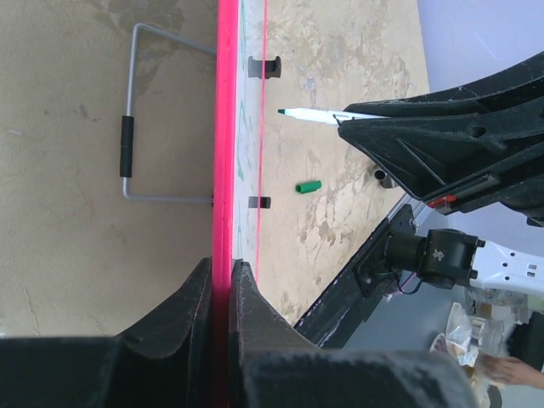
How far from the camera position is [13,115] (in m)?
0.253

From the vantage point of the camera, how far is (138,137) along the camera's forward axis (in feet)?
1.065

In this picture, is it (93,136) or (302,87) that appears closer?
(93,136)

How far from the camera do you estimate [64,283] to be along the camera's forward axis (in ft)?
0.952

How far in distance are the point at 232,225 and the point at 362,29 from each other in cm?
54.4

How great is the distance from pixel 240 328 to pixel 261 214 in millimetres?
368

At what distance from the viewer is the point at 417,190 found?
0.875 feet

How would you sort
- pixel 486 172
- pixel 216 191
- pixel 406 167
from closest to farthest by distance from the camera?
pixel 216 191, pixel 486 172, pixel 406 167

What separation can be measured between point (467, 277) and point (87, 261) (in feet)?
1.653

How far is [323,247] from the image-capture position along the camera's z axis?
1.798 feet

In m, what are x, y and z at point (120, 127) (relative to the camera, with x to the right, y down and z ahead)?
(-0.134, -0.067, 0.312)

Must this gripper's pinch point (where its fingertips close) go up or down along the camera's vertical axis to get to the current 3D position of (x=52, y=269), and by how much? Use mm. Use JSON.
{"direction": "down", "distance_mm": 27}

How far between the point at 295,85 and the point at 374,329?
0.460 metres

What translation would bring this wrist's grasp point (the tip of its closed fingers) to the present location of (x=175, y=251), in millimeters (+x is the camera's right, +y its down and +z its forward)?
(-79, 22, 218)

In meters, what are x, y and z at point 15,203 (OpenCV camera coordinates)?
(-0.194, 0.000, 0.259)

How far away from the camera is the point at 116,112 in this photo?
0.307m

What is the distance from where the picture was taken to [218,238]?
0.109 meters

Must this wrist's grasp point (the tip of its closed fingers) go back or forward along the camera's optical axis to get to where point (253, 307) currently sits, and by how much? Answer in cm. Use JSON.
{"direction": "back", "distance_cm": 5.4}

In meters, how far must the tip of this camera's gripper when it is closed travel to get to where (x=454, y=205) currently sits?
0.187

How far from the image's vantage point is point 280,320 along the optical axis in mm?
86

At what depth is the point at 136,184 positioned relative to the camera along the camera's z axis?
1.074ft

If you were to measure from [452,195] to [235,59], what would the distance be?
0.207 meters

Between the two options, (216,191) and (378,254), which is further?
(378,254)

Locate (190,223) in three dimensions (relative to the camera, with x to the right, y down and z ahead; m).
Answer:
(-0.085, 0.020, 0.374)

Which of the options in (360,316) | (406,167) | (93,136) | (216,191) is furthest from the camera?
(360,316)

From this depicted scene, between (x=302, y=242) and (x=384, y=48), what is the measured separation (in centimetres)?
35.3
